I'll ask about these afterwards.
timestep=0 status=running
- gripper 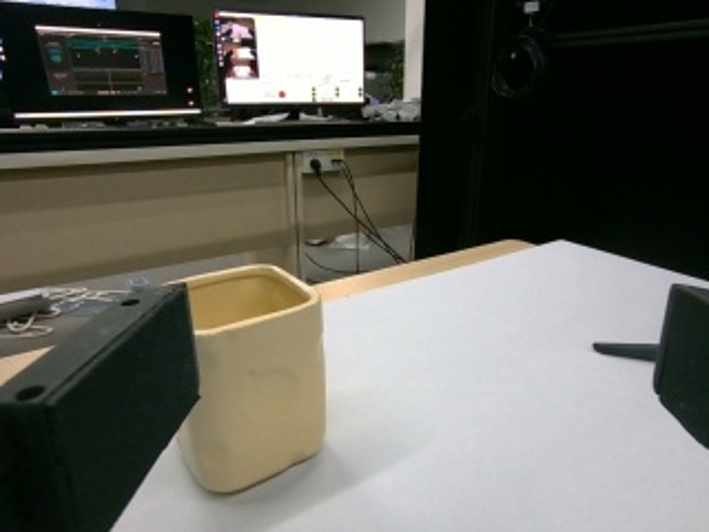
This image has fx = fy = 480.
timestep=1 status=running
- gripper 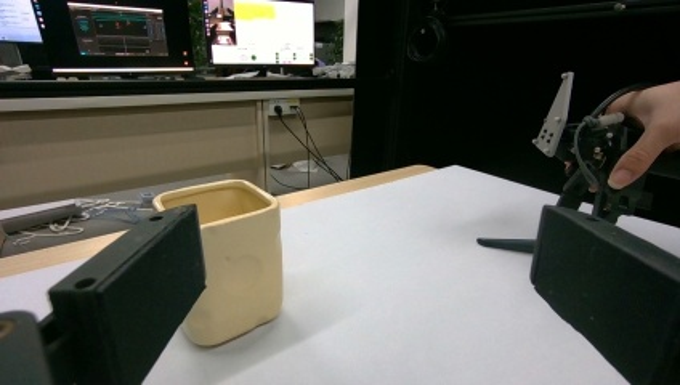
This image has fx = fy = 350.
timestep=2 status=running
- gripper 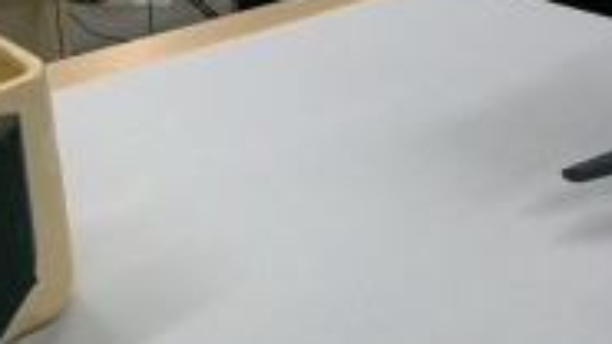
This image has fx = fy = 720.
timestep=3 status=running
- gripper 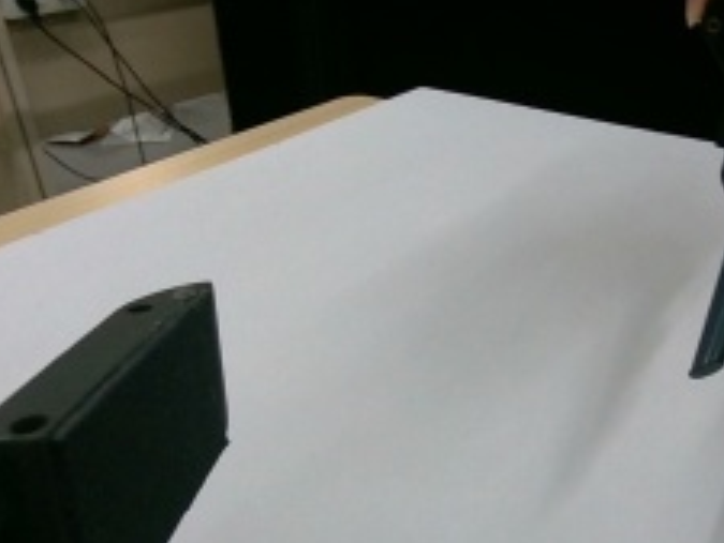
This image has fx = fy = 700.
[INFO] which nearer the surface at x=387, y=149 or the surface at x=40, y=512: The surface at x=40, y=512
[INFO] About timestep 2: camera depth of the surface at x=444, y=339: 292 mm
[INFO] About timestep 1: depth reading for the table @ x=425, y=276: 368 mm
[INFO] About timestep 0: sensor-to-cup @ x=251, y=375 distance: 250 mm
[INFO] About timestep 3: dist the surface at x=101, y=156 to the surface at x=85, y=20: 843 mm
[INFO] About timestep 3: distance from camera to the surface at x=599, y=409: 277 mm
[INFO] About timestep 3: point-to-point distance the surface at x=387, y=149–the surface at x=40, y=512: 507 mm
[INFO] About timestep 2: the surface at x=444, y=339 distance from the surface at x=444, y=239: 68 mm
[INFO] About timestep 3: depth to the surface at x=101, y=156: 2386 mm
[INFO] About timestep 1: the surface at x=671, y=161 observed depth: 319 mm
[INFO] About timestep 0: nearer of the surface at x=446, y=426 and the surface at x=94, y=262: The surface at x=446, y=426
